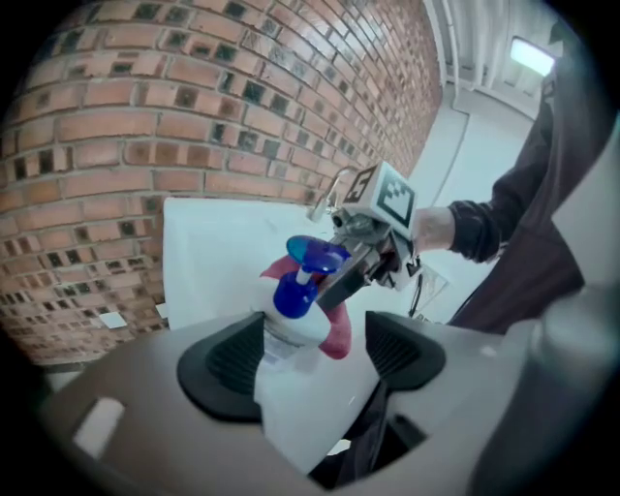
In this picture, how far from the camera is point column 199, row 131? Roughly is fine.
Answer:
It's about 224 mm away.
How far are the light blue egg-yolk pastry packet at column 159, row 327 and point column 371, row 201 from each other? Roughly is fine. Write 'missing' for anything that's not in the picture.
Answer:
missing
Please estimate how far point column 202, row 153 lies from the dispenser at column 289, row 339. Roughly is fine. Write 'missing' for anything that's not in the picture.
Answer:
Close to 406 mm.
Depth to point column 313, row 324, please. Roughly is fine.
Answer:
The camera is 104 mm from point column 313, row 324.
